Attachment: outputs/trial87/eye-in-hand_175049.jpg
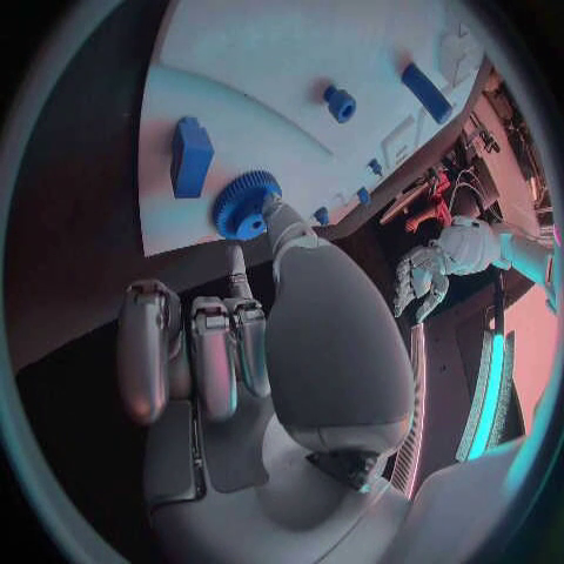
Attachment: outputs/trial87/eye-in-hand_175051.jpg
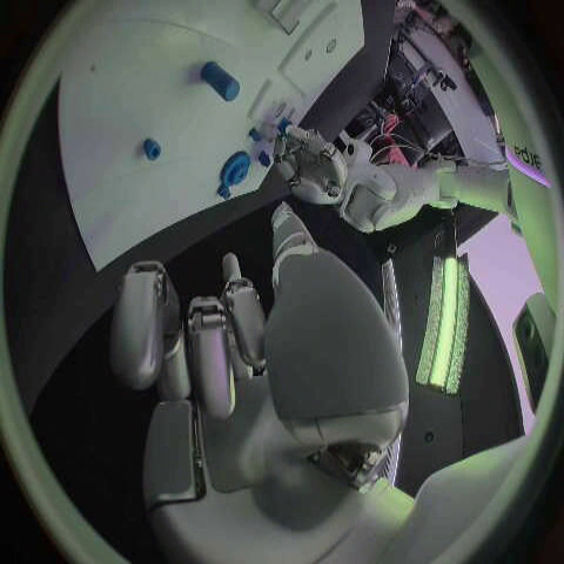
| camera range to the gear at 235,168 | 23.5 cm |
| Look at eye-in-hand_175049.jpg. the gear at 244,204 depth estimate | 10.9 cm |
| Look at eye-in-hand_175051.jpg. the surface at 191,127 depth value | 12.0 cm |
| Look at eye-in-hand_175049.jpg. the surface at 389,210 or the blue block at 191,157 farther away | the surface at 389,210 |
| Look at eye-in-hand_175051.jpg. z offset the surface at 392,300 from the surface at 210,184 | 160.6 cm |
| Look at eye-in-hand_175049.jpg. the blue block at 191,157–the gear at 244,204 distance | 6.4 cm |
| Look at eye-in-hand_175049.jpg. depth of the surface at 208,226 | 12.6 cm |
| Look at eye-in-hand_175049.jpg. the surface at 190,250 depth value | 14.6 cm |
